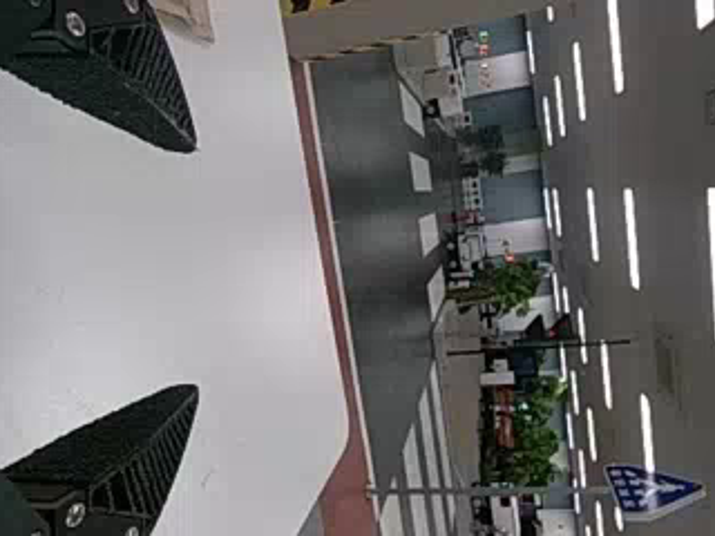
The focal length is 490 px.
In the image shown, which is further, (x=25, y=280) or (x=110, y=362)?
(x=110, y=362)

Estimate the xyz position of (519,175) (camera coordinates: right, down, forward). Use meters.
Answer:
(4.184, -2.394, 12.257)

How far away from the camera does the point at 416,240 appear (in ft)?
21.573

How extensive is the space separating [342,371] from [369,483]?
0.875 metres

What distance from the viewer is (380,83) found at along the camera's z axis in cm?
540.1

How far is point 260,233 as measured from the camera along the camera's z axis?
20.61 inches

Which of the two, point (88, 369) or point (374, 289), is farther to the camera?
point (374, 289)

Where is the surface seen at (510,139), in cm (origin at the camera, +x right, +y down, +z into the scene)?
(396.5, -332.5, 1229.4)

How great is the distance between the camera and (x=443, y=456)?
6358 mm

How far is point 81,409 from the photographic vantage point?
293 mm

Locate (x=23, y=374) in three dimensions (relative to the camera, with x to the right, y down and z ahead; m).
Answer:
(-0.174, 0.056, 0.263)

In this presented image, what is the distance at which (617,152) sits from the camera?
20.345 feet

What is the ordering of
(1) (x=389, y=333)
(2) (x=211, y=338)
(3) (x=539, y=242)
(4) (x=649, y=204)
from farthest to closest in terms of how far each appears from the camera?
(3) (x=539, y=242) > (4) (x=649, y=204) > (1) (x=389, y=333) > (2) (x=211, y=338)

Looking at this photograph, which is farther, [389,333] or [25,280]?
[389,333]

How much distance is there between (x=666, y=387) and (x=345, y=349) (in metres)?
4.198

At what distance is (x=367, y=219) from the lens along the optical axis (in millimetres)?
4148

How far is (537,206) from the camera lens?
1210.9 cm

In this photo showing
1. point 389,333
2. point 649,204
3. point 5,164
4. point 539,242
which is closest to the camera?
point 5,164

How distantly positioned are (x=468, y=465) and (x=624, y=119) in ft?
20.458

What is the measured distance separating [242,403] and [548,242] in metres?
12.712

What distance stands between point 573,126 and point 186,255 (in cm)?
986.5

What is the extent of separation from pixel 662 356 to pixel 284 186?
5.920 m

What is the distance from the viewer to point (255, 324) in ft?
1.612
